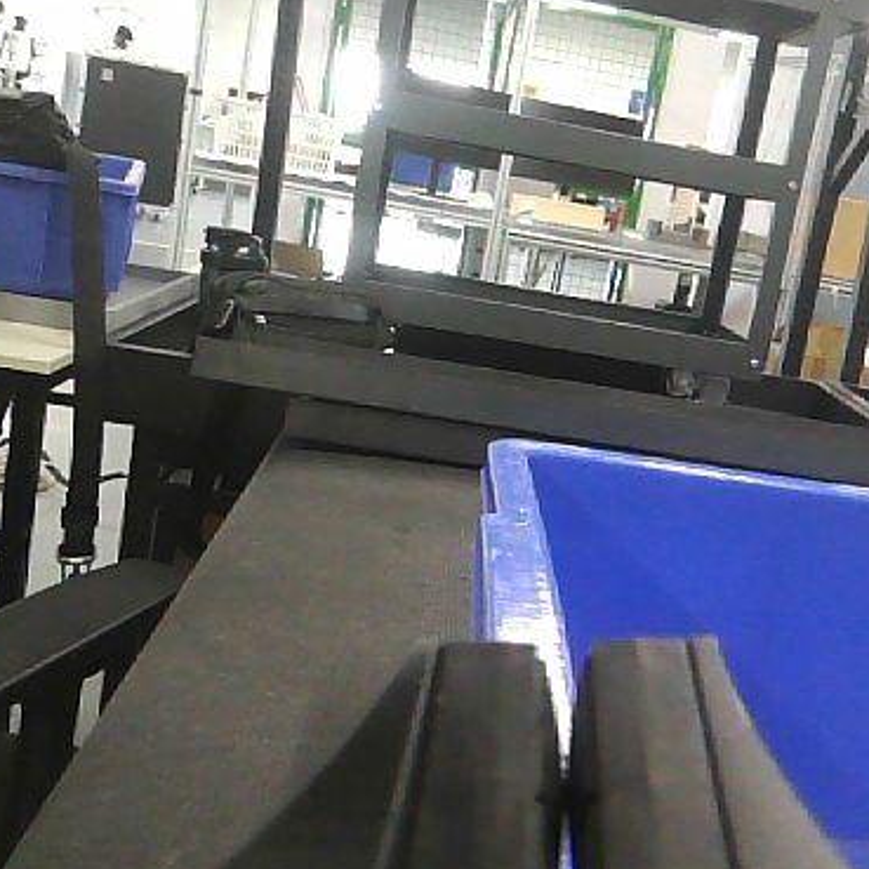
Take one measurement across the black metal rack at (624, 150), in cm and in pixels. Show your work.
Physical size ≈ 66.9 cm
Endpoints: (379, 99), (801, 188)
Apparent size = √((801 − 379)² + (188 − 99)²) = 431 px
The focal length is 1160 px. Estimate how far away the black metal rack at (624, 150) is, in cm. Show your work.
Distance = focal length × physical size ÷ apparent size = 1160 × 66.9 ÷ 431 = 180.1 cm
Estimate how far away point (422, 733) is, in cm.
9.0
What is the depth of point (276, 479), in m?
0.978
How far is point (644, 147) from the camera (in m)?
1.794
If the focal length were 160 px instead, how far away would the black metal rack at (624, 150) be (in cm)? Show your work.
Distance = focal length × physical size ÷ apparent size = 160 × 66.9 ÷ 431 = 24.8 cm
